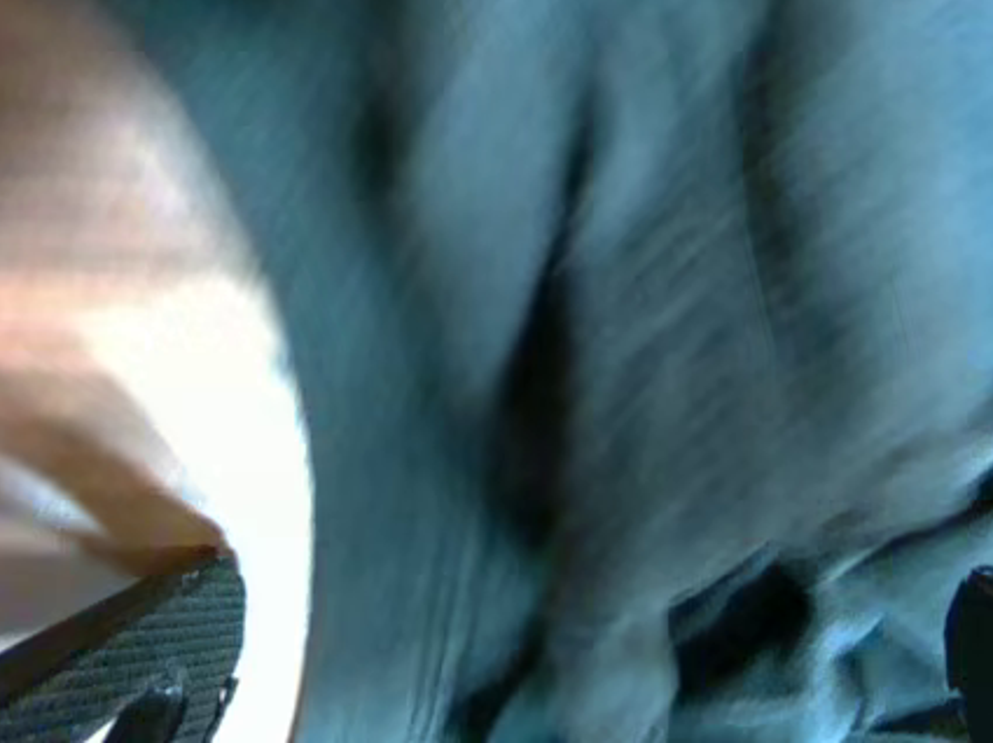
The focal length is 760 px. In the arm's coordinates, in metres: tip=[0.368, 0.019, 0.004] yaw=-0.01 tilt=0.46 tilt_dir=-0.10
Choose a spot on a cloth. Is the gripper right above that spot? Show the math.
Cloth: pixel (776, 332)
Where the gripper would land: (549, 529)
Error right in the image ≈ 0.035 m
Error up in the image ≈ 0.023 m
Image right, in the arm's axes = (cos(yaw), sin(yaw)) = (cos(-0.01), sin(-0.01)) = (1.000, -0.010)
Image up, in the arm's axes = (-sin(yaw), cos(yaw)) = (0.010, 1.000)
Move = error right × image right + error up × image up = 0.035 × (1.000, -0.010) + 0.023 × (0.010, 1.000) = (0.035, 0.023) m
Target = tip + move = (0.368, 0.019) + (0.035, 0.023) = (0.403, 0.042) m
Length of the move = √(0.035² + 0.023²) = 0.042 m
Lined up (within 0.02 m)? 0.042 ≥ 0.02, so no
